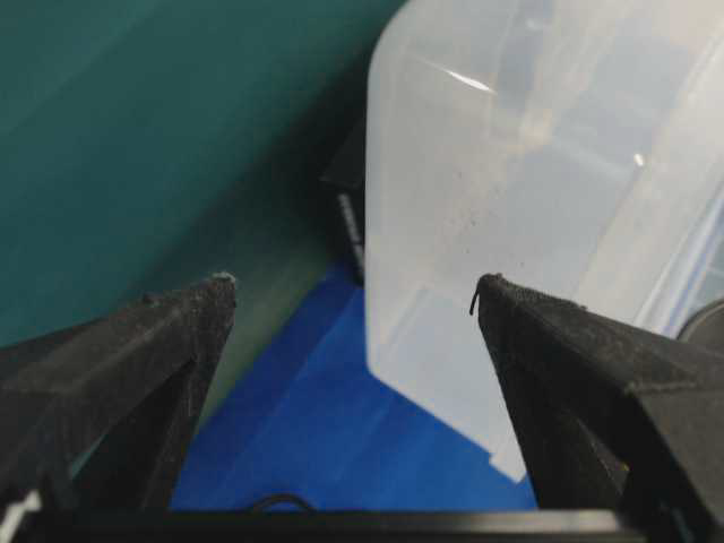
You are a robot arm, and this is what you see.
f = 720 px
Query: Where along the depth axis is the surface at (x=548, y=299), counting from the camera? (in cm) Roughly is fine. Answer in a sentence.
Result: The camera is 14 cm from the surface at (x=548, y=299).
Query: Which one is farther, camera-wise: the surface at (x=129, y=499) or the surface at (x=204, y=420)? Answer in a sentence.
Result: The surface at (x=204, y=420) is the more distant one.
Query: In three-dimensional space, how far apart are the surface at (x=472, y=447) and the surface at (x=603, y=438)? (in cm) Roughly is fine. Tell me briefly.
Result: approx 25 cm
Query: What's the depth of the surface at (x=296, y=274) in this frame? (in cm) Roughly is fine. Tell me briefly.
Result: 41 cm or so.
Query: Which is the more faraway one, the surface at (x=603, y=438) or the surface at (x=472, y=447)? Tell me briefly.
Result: the surface at (x=472, y=447)
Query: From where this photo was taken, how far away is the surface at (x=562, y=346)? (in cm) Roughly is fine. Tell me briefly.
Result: Somewhere near 11 cm.
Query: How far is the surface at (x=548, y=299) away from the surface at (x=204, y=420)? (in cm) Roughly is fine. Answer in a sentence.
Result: That's roughly 26 cm.
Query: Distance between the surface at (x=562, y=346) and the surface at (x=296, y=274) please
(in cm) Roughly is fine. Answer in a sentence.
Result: My estimate is 30 cm.
